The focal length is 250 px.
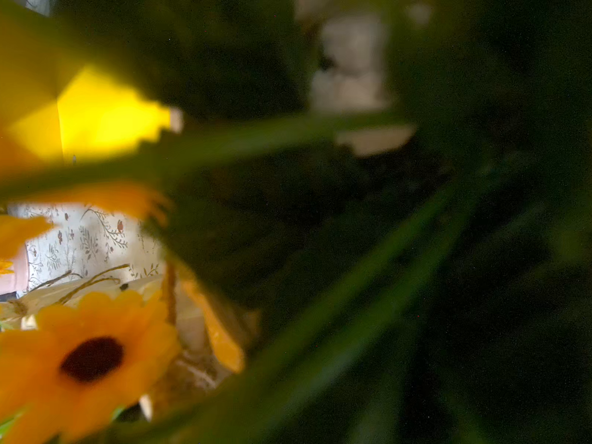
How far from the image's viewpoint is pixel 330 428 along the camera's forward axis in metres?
0.06

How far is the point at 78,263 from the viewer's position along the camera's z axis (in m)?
0.29

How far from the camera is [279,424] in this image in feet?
0.19

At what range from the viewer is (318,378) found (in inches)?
2.55

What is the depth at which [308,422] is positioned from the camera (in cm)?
6.0

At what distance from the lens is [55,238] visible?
12.91 inches

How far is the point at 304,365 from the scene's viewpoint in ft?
0.21
